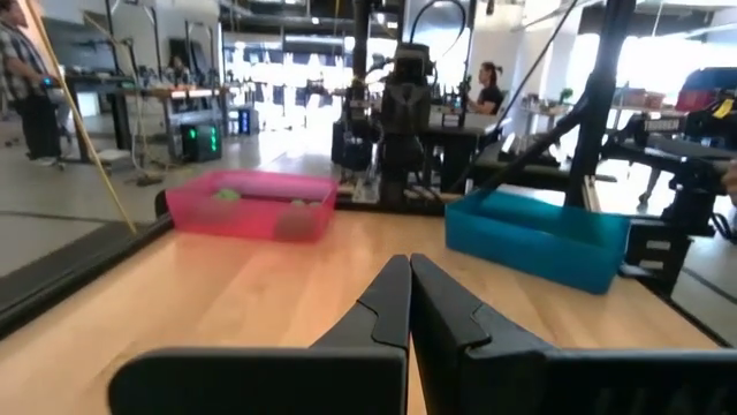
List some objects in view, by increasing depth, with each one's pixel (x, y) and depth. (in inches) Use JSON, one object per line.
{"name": "blue plastic bin", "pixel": [582, 249], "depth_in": 18.9}
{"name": "pink plastic bin", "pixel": [272, 205], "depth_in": 22.4}
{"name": "green object", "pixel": [223, 194], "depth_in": 27.4}
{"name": "black computer tower", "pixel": [200, 143], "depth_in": 175.9}
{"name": "black computer tower", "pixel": [248, 120], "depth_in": 188.3}

